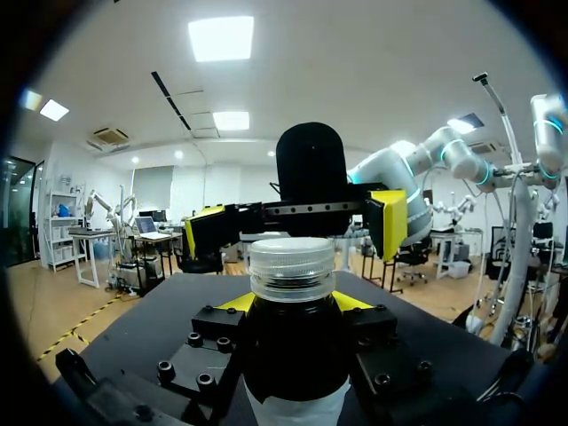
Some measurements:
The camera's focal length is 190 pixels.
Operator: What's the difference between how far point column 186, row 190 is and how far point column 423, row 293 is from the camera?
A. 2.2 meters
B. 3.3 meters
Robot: A
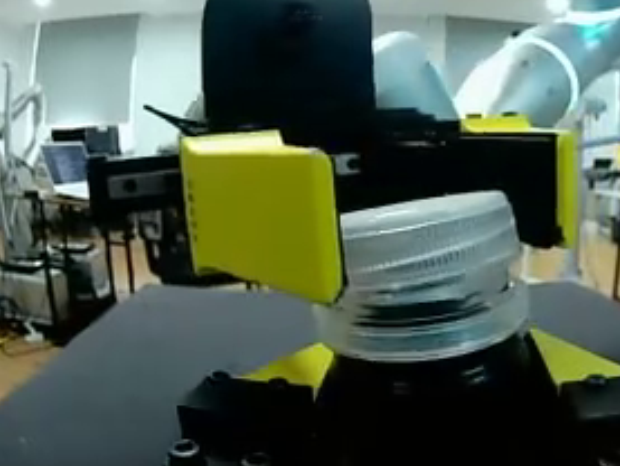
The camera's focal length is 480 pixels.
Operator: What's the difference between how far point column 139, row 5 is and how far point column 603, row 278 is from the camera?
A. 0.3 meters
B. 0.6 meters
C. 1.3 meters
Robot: C
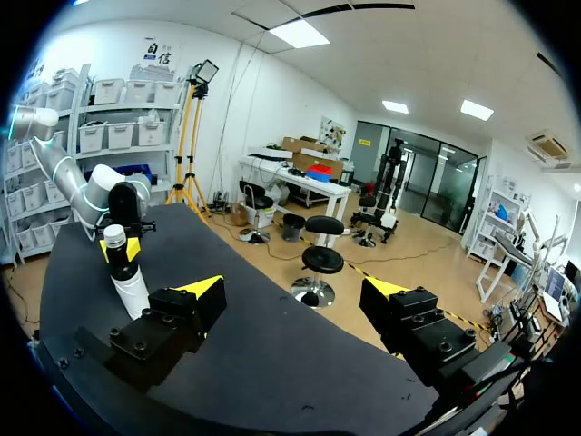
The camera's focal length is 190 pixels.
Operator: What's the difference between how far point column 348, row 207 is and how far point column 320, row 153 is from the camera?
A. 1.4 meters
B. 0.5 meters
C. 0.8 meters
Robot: C
